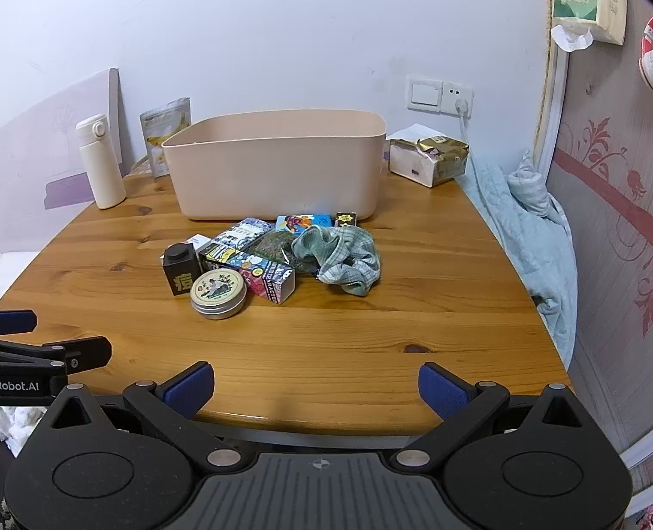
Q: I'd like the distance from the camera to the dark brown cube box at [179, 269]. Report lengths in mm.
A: 294 mm
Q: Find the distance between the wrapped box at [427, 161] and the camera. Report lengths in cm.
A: 50.5 cm
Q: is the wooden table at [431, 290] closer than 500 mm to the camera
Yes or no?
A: yes
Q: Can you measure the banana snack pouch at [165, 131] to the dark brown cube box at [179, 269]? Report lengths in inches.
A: 17.5 in
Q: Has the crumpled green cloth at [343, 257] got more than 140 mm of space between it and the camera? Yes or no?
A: yes
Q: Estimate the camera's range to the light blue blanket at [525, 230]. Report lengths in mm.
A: 521 mm
